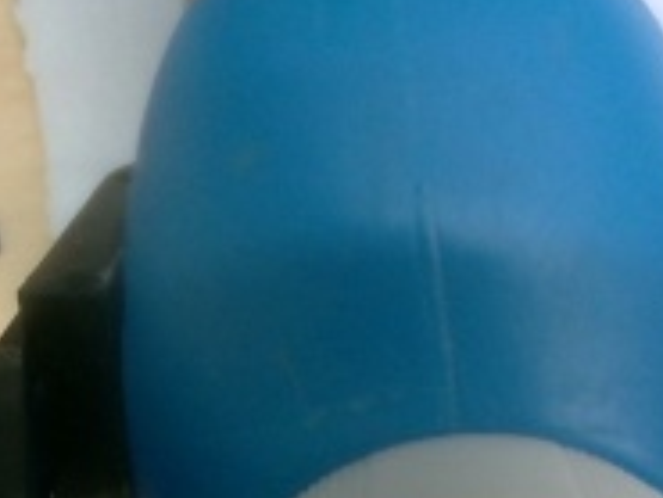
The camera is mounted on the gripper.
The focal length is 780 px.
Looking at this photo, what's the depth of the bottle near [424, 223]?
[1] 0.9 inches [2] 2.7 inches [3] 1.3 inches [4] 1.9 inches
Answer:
2
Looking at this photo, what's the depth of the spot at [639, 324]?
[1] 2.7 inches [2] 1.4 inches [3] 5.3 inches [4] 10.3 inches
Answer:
1
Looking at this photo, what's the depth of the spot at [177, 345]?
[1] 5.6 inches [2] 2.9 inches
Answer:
2
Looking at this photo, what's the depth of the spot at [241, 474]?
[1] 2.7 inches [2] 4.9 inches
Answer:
1
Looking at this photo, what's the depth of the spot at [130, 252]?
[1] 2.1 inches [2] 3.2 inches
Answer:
2
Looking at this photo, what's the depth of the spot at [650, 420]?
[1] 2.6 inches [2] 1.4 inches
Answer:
1
